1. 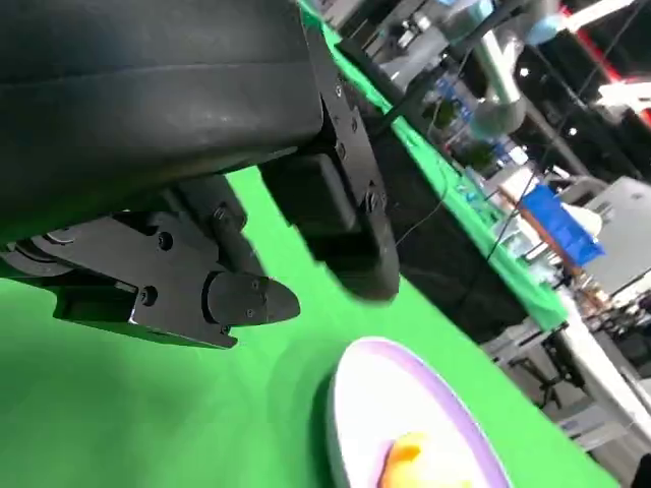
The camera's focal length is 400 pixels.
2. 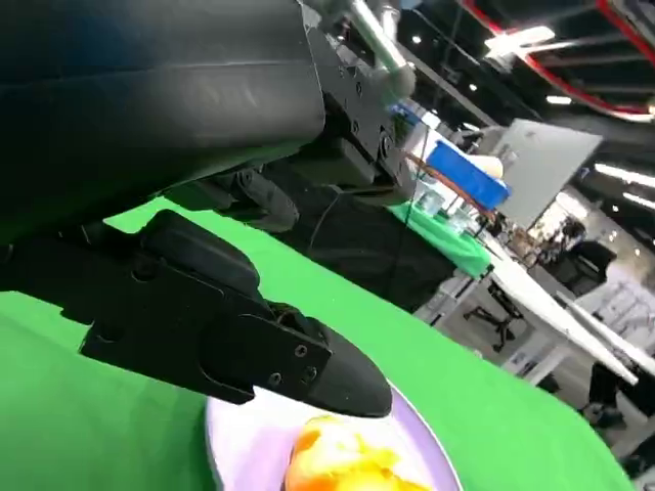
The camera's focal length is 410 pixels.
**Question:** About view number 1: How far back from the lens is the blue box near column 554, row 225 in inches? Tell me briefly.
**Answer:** 41 inches or so.

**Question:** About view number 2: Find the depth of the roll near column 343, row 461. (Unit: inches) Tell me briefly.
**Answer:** Estimated at 9 inches.

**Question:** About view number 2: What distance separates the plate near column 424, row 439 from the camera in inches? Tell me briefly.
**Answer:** Close to 13 inches.

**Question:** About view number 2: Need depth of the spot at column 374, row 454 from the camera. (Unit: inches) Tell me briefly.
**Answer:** Approximately 10 inches.

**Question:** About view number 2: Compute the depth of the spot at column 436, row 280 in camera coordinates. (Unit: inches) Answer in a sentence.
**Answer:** The spot at column 436, row 280 sits about 42 inches away.

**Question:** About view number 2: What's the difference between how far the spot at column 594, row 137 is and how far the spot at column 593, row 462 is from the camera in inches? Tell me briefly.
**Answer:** 27 inches.

